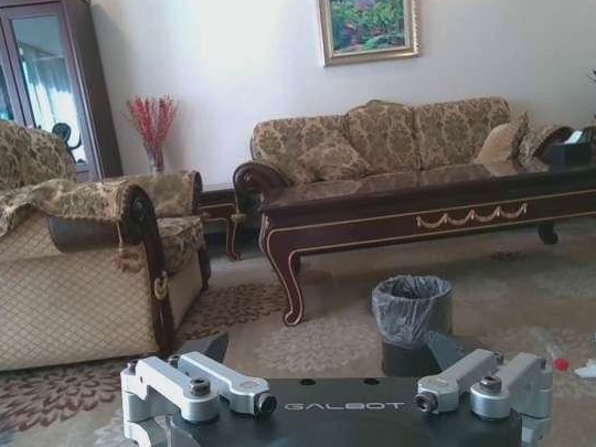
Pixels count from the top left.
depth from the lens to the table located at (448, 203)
around 172.6 centimeters
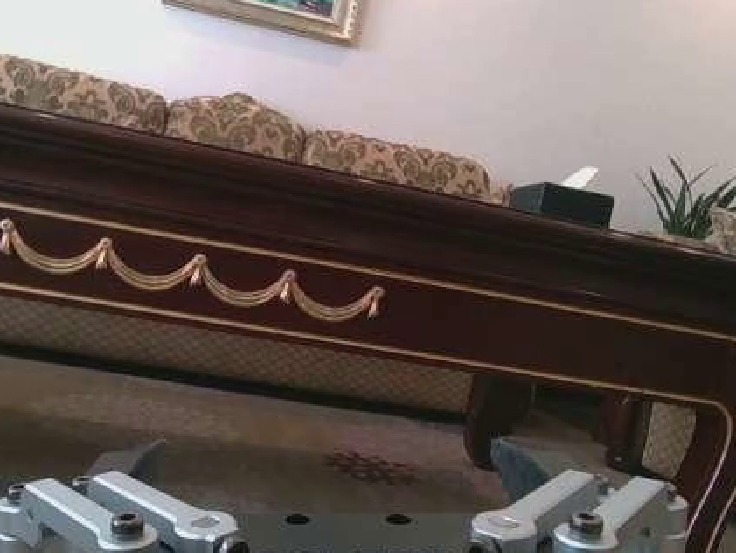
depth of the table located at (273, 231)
around 81.1 centimeters
